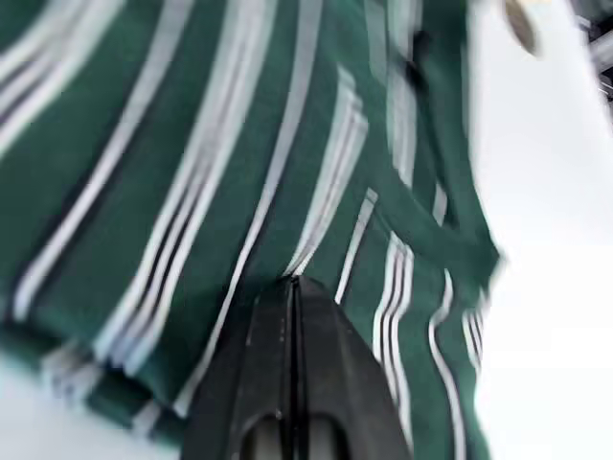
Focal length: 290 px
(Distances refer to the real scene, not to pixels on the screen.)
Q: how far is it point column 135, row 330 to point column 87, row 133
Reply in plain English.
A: A string stretched from point column 135, row 330 to point column 87, row 133 would measure 55 mm.
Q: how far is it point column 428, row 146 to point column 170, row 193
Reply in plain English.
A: A string stretched from point column 428, row 146 to point column 170, row 193 would measure 132 mm.
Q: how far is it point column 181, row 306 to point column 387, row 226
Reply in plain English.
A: A string stretched from point column 181, row 306 to point column 387, row 226 would measure 89 mm.
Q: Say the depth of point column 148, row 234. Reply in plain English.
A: The distance from the camera to point column 148, row 234 is 81 mm.
